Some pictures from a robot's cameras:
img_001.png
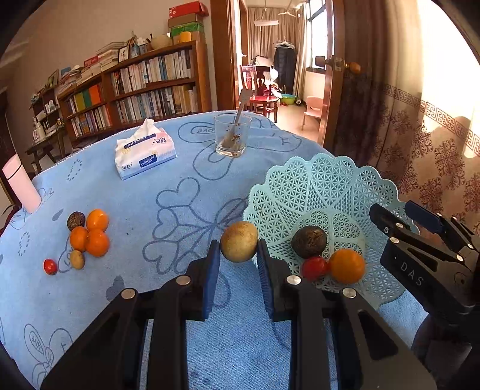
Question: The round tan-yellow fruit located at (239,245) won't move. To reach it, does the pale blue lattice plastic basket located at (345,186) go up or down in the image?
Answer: down

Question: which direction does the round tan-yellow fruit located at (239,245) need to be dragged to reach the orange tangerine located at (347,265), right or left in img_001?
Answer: right

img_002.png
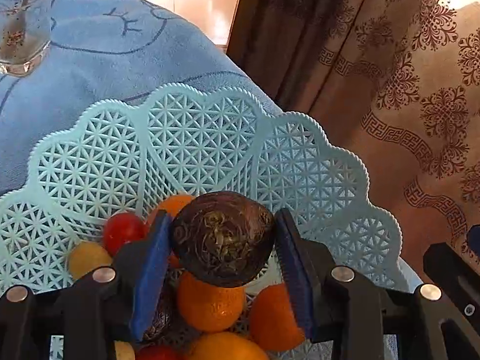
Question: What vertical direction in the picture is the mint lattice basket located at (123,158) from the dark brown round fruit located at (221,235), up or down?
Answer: up

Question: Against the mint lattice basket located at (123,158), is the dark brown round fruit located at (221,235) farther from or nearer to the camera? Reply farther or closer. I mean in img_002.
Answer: closer

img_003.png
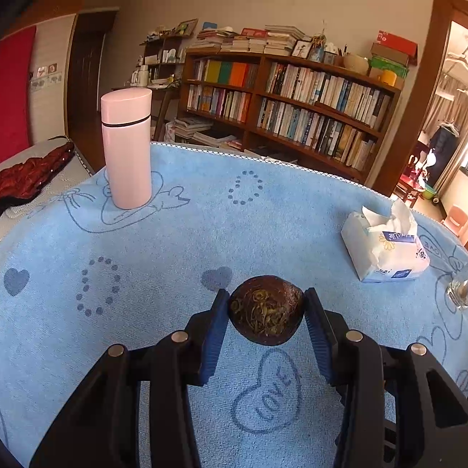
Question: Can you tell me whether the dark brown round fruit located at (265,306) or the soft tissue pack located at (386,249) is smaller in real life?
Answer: the dark brown round fruit

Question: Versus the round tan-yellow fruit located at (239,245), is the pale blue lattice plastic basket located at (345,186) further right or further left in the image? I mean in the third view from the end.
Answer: right

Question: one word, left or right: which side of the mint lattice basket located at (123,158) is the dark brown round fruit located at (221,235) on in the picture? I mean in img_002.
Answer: right

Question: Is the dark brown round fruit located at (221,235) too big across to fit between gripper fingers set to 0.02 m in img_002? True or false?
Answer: true

